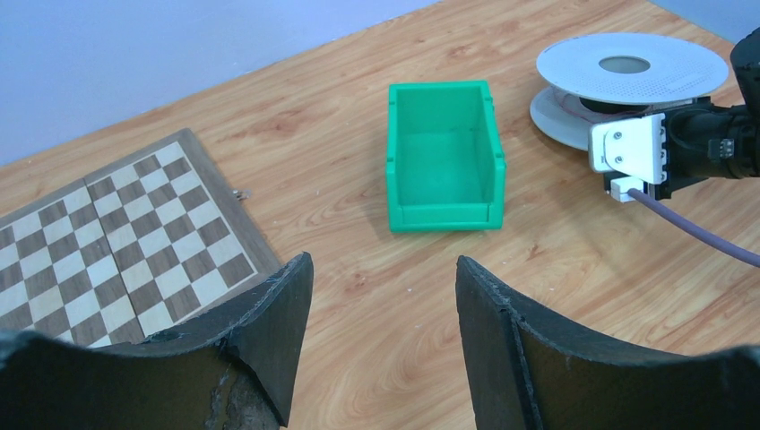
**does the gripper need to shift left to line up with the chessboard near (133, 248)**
yes

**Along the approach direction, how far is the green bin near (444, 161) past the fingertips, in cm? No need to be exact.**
29 cm

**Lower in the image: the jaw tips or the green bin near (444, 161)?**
the jaw tips

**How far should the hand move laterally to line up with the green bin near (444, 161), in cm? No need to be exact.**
8 cm right

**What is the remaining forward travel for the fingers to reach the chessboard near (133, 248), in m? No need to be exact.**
0.16 m

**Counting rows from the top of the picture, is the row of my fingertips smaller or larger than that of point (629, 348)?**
smaller

